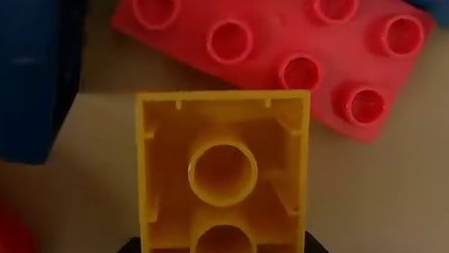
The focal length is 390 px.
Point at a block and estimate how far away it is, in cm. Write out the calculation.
Location: (223, 153)
Opposite edges: (140, 221), (304, 221)
Size in pixels = 304 - 140 = 164 px
True size ~ 3.2 cm
Distance = focal length * true size / size in pixels = 390 * 3.2 / 164 = 7.6 cm
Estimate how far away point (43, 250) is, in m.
0.10
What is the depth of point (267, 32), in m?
0.08
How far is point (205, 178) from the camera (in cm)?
7.8
